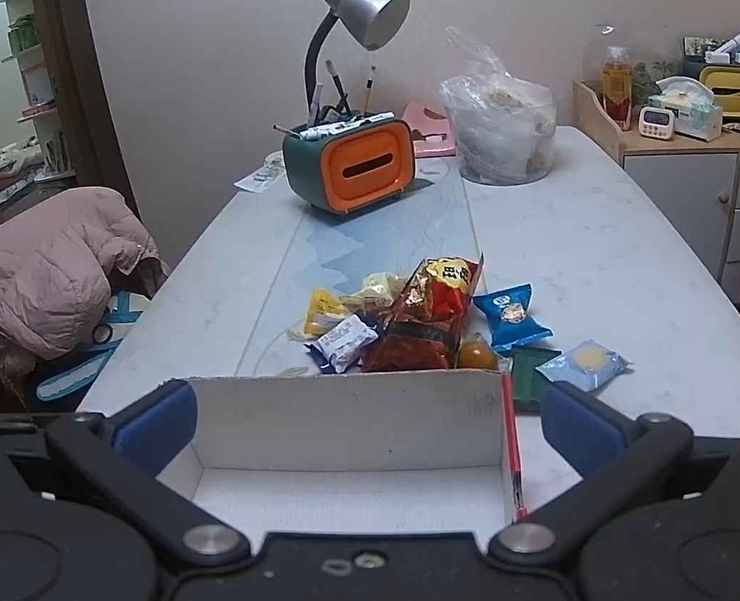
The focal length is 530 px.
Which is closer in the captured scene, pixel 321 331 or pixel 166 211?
pixel 321 331

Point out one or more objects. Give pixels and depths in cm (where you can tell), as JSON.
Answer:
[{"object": "light blue packet", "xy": [587, 361], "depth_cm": 50.0}, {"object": "large red-orange bag", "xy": [426, 313]}]

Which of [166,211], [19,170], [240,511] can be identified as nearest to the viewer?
[240,511]

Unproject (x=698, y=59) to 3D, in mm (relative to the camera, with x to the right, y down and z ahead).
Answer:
(818, -581, 1039)

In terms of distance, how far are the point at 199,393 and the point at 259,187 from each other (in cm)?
74.7

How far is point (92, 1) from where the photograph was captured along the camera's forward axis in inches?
45.85

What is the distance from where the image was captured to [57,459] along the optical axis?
0.078 meters

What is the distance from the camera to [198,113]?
1332 millimetres

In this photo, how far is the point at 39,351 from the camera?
105.5 centimetres

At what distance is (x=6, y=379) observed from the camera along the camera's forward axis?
1.128 metres

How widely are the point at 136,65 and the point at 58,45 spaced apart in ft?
5.473

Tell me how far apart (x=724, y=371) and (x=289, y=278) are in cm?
57.9

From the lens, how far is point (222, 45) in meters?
1.224

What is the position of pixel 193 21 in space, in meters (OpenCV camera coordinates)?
(-0.462, -0.716, 1.191)

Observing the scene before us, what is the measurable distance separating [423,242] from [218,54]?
2.774 ft

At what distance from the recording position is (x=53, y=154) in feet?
9.624

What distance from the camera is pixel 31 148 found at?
3.304m
